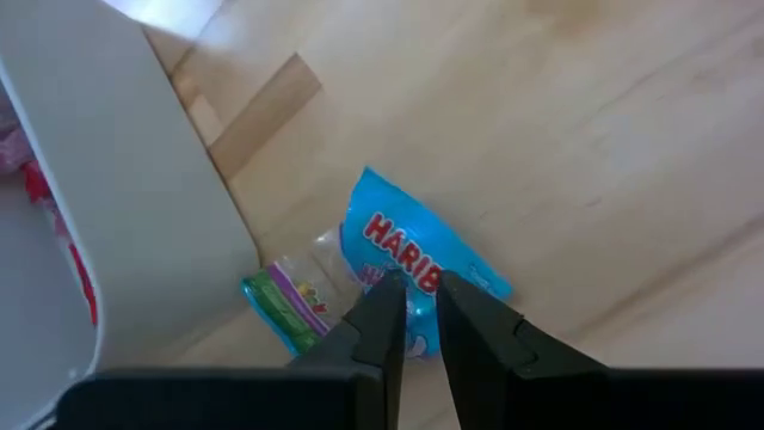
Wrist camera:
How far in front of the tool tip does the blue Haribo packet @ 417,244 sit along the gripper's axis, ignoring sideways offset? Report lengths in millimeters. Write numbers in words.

Thirty-six millimetres.

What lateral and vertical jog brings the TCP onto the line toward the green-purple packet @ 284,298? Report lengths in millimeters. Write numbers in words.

Left by fifty-two millimetres, then down by thirty-one millimetres.

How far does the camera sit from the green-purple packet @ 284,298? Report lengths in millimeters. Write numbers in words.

One hundred sixty-one millimetres.

